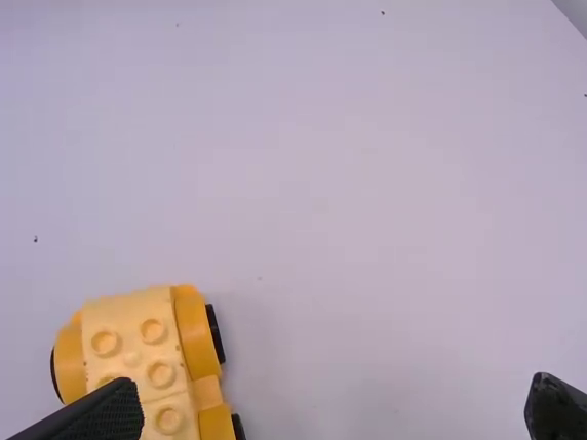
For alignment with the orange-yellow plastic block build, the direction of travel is left.
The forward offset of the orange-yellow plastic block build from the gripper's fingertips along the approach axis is 2 in.
